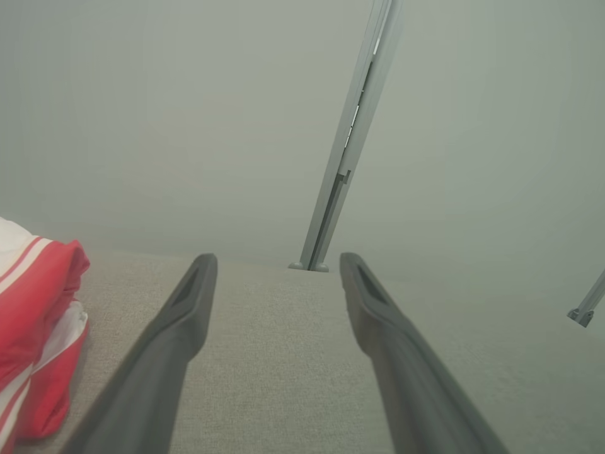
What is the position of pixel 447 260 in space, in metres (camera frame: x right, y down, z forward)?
(0.400, 0.092, 0.895)

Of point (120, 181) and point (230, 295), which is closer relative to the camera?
point (230, 295)

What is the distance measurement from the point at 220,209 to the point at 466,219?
63.8 centimetres

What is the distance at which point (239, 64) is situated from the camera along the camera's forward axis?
584mm

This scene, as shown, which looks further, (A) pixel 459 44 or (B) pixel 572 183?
(B) pixel 572 183

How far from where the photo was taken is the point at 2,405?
0.466ft

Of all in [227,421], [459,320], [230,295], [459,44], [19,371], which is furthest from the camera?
[459,44]

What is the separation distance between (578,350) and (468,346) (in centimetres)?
23.5

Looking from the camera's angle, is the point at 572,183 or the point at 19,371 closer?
the point at 19,371

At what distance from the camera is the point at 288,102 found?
0.638 meters

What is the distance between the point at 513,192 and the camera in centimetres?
84.8

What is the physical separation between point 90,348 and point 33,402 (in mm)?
80

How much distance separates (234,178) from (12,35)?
17.85 inches

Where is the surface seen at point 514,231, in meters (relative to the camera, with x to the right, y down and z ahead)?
(0.590, 0.011, 0.899)

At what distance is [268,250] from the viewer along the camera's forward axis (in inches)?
30.11

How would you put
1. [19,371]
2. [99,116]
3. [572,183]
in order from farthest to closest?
[572,183]
[99,116]
[19,371]

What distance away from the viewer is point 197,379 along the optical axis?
24.9 cm

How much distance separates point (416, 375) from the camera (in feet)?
0.216

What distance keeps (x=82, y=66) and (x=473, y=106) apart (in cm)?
82.0

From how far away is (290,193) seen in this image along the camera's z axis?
0.720 metres

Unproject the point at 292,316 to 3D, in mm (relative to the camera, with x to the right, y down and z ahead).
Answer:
(-12, 103, 363)

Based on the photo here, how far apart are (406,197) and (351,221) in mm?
149

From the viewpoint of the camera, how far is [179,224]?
27.03 inches
